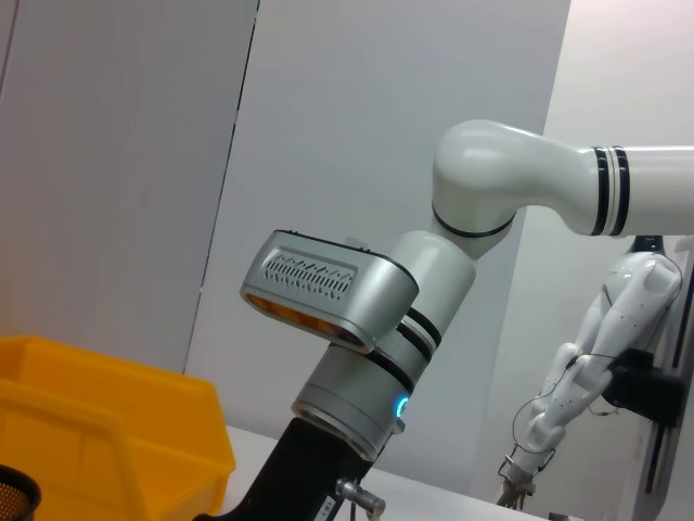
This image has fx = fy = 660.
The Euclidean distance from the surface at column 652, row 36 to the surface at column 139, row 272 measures 2.18 m.
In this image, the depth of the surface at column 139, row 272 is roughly 0.72 m.
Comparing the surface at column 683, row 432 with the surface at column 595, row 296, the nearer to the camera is the surface at column 683, row 432.
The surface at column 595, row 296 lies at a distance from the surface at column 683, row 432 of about 0.58 m.
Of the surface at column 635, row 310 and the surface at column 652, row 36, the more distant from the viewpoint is the surface at column 652, row 36.
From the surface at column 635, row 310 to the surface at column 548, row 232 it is 0.54 m.
